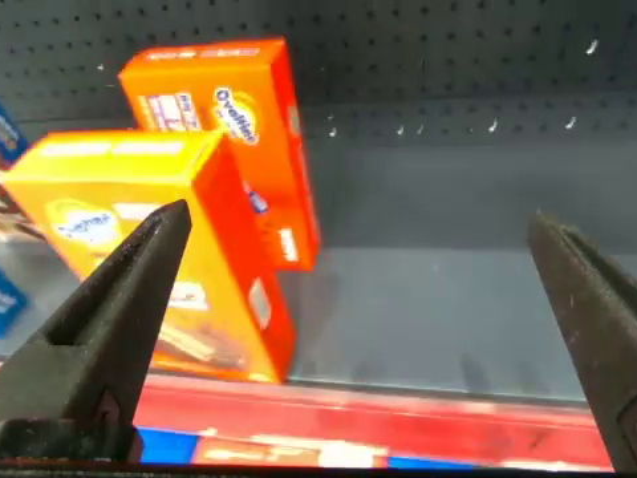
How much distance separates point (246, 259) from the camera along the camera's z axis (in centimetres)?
23.8

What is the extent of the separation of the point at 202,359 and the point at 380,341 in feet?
0.397

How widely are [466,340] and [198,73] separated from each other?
9.75 inches

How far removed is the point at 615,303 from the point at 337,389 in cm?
21.7

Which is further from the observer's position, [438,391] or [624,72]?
[624,72]

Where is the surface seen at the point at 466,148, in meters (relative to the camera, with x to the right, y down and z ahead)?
(0.150, -0.093, 0.443)

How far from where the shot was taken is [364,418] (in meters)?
0.286

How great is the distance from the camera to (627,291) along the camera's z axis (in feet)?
0.299

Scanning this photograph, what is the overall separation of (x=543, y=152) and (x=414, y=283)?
20.7 cm

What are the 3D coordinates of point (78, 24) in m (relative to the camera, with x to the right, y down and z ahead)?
(-0.239, -0.214, 0.435)

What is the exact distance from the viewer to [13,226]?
0.428 meters

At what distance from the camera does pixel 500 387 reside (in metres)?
0.266

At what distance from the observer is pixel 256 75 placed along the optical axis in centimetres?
27.0

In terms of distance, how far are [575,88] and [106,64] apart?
0.467m

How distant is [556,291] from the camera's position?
110 mm

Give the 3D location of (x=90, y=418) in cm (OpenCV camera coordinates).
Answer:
(-3.9, 3.0, 7.3)

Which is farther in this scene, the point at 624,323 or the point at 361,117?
the point at 361,117

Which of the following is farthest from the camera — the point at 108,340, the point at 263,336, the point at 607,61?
the point at 607,61

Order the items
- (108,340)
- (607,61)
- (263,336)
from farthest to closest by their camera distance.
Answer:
1. (607,61)
2. (263,336)
3. (108,340)

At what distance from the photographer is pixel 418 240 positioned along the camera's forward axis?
36.6 cm

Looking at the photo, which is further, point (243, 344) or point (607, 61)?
point (607, 61)

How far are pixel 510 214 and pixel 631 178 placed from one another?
0.383 feet

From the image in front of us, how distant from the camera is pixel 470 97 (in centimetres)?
41.3
